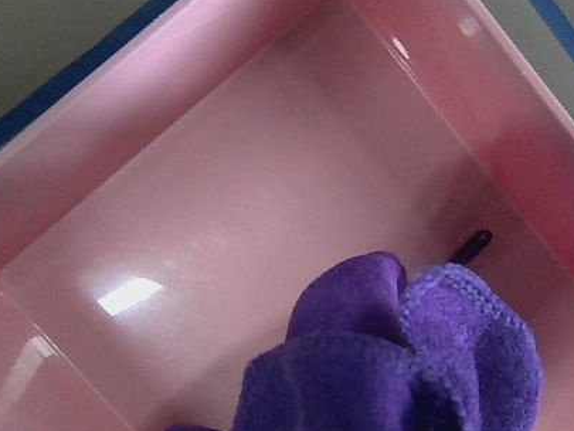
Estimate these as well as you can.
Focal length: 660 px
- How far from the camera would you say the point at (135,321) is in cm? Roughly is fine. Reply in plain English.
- That's 33 centimeters.
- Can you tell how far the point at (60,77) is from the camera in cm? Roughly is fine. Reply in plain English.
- Roughly 33 centimeters.
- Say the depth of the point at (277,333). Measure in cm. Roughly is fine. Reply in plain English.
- Roughly 33 centimeters from the viewpoint.
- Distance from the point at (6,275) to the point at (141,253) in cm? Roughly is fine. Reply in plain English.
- That's roughly 7 centimeters.
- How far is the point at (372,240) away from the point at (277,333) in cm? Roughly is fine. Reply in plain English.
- Around 7 centimeters.
